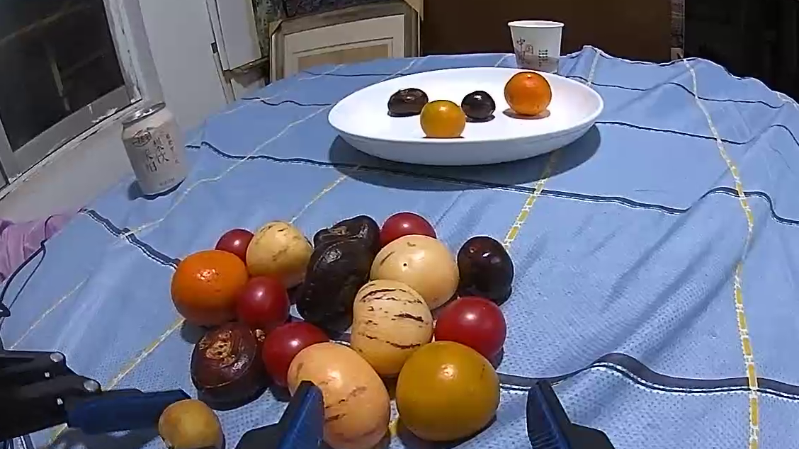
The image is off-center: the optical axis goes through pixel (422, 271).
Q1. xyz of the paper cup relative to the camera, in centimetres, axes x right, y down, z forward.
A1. (13.9, -29.7, 48.5)

